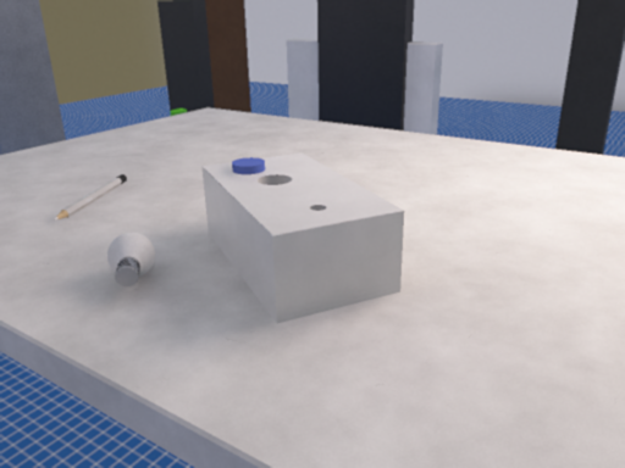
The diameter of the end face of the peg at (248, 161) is 2.8 cm.
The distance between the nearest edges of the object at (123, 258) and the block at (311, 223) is 5.8 cm.
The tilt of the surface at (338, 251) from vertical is 0°.
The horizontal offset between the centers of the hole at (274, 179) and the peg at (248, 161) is 3.8 cm.
